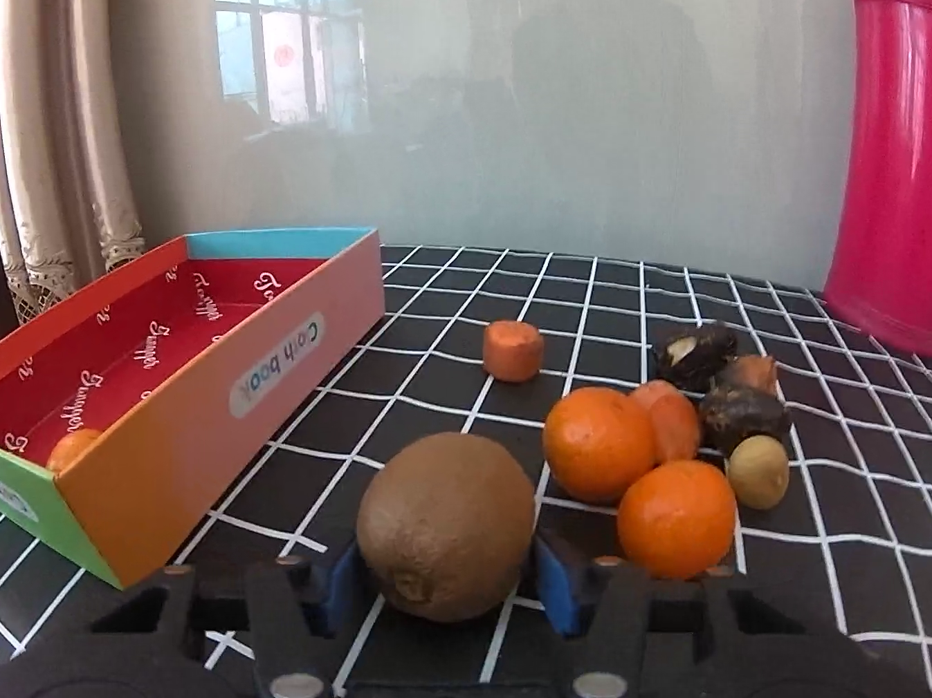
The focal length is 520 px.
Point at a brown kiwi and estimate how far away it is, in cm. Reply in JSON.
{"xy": [448, 514], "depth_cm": 12.7}
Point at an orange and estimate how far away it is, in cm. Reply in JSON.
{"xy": [675, 520], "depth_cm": 13.9}
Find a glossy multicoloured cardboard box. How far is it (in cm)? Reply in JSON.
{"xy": [287, 296], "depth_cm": 21.5}
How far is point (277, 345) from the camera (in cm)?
21.5
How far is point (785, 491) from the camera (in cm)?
18.2
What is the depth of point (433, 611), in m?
0.128
